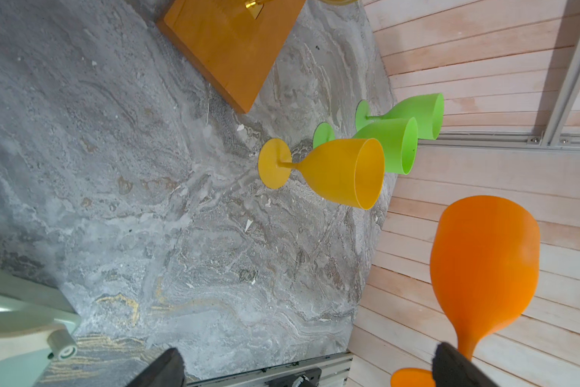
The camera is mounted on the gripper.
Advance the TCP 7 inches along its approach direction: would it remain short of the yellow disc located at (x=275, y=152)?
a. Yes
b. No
a

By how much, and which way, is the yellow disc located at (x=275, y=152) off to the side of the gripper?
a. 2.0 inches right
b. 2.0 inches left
b

